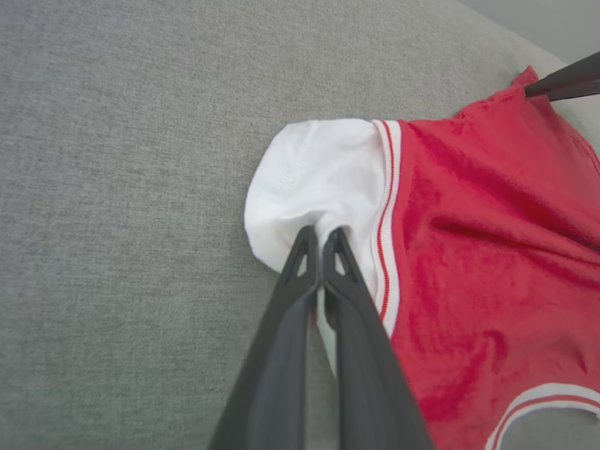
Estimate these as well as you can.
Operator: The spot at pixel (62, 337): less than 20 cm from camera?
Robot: yes
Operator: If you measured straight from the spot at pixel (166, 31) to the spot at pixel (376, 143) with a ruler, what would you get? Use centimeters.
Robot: approx. 12.9 cm
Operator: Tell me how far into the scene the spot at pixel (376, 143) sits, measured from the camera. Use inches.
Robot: approx. 6.9 in
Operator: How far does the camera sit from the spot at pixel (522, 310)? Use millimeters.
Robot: approx. 198 mm
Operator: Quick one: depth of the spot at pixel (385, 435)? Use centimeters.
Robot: approx. 5.3 cm
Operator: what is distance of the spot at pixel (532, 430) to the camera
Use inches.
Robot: approx. 7.7 in
